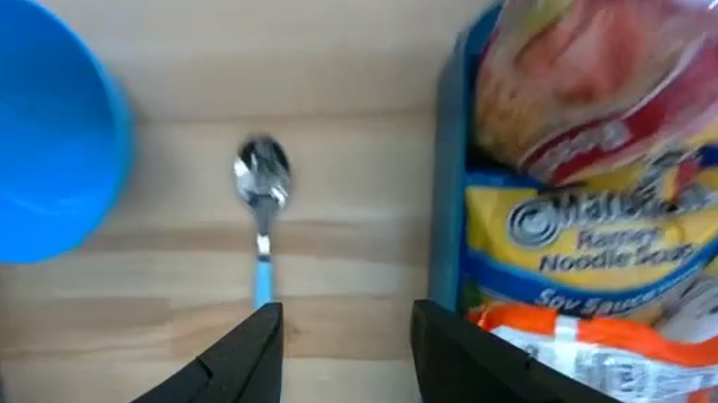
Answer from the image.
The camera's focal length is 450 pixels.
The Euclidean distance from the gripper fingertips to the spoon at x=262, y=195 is 147 mm.
